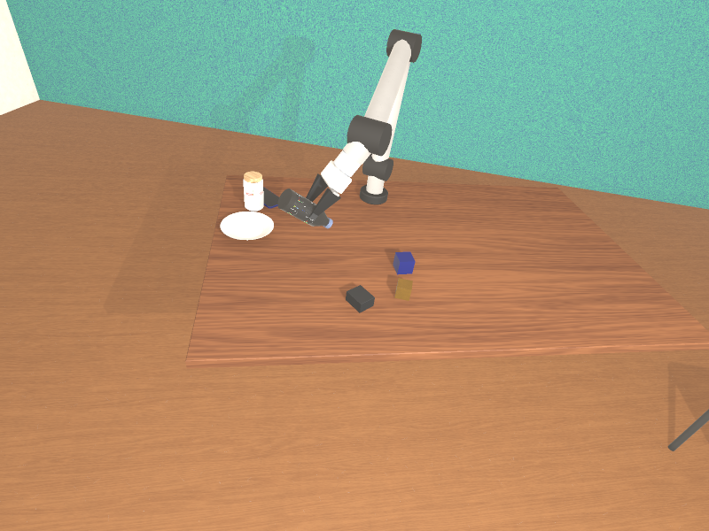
how far away is the bottle @ <301, 209> from the spot at pixel <323, 392>
[A] 3.6 ft
[B] 2.4 ft
[C] 1.5 ft
[D] 1.0 ft
[A] 3.6 ft
Work out how far the bottle @ <301, 209> is from the camera's viewpoint.
[A] 3.7 ft
[B] 2.2 ft
[A] 3.7 ft
Is the cube @ <403, 289> more in the foreground than the plate @ <246, 226>?
[A] No
[B] Yes
[B] Yes
Camera-to-spot at pixel <239, 225> range?
[A] 2.7 ft
[B] 4.6 ft
[C] 7.8 ft
[B] 4.6 ft
Given the spot at pixel <398, 95> and the spot at pixel <323, 392>, return the one closer to the camera.
[A] the spot at pixel <398, 95>
[B] the spot at pixel <323, 392>
[A] the spot at pixel <398, 95>
is the spot at pixel <314, 209> closer than 5.4 ft to the camera
[A] No
[B] Yes
[B] Yes
Tell me the distance between the plate @ <246, 226> and the cube @ <403, 289>.
[A] 1.9 ft
[B] 1.2 ft
[A] 1.9 ft
Is the distance from the camera to the spot at pixel <381, 124> smaller than the distance from the camera to the spot at pixel <288, 370>?
[A] Yes
[B] No
[A] Yes
